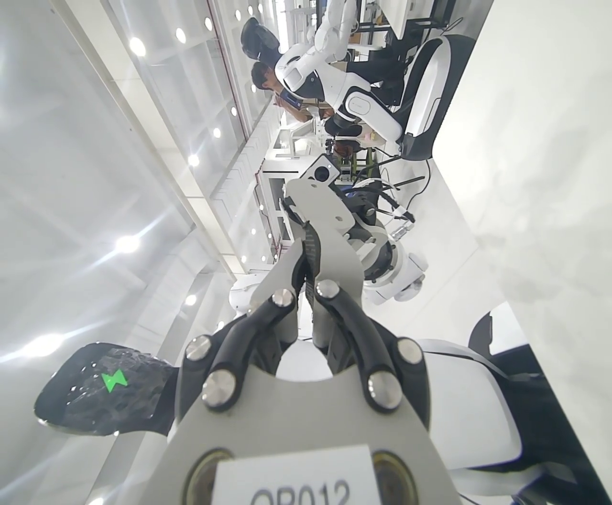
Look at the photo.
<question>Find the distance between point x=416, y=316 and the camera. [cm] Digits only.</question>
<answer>216.6</answer>
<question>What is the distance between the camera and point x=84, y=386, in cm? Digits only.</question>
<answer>42.7</answer>
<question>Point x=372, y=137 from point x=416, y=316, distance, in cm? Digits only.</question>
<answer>193.3</answer>
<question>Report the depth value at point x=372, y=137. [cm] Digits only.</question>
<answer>234.4</answer>
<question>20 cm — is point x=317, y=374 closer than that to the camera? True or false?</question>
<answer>False.</answer>
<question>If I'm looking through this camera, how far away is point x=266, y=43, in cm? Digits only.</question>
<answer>135.6</answer>
